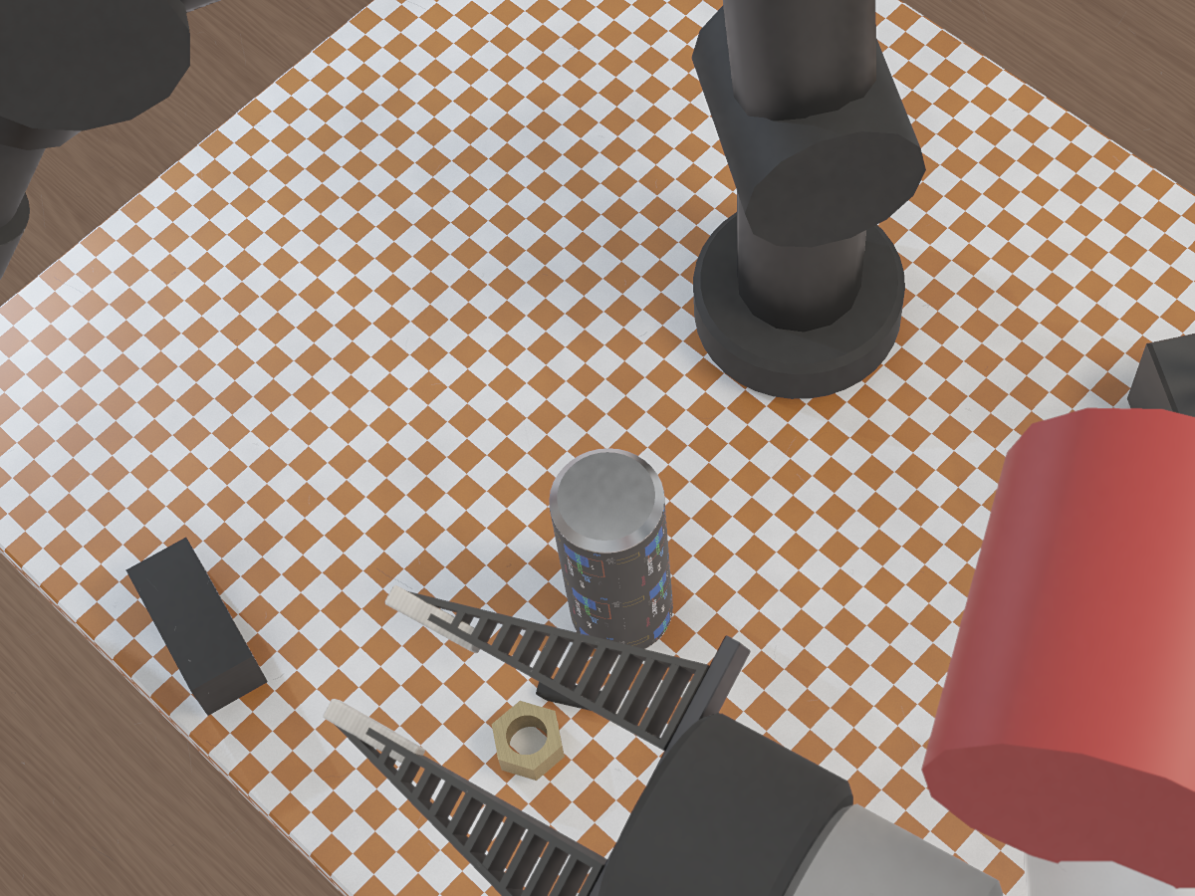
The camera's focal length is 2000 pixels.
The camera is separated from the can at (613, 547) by ninety centimetres.
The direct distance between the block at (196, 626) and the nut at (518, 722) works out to seventeen centimetres.
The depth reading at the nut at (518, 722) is one hundred centimetres.
